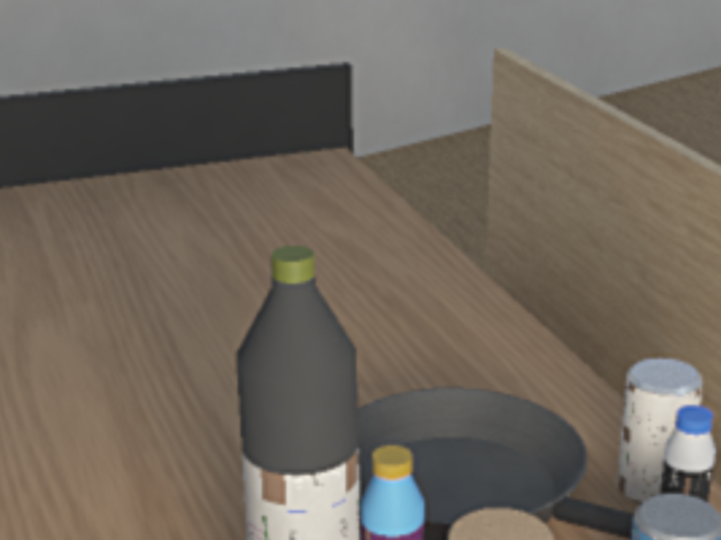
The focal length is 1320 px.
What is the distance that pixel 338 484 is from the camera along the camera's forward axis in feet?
3.170

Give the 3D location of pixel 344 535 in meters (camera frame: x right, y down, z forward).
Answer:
(-0.012, 0.203, 0.988)

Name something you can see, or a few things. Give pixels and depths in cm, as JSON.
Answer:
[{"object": "can", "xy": [652, 422], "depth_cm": 114.7}, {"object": "bottle", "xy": [392, 538], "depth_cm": 100.1}, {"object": "pan", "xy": [490, 460], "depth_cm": 125.2}]

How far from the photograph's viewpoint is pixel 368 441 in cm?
126.0

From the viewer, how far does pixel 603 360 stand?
1.964 m

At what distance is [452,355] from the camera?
1467 millimetres

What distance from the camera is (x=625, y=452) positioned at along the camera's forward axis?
1.181m

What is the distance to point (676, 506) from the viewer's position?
0.965 metres

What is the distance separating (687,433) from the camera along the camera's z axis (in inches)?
43.61

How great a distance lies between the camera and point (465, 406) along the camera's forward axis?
129.6 centimetres

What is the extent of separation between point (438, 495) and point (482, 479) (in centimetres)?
5.0

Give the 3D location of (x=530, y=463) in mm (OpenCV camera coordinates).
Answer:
(164, 186, 1246)
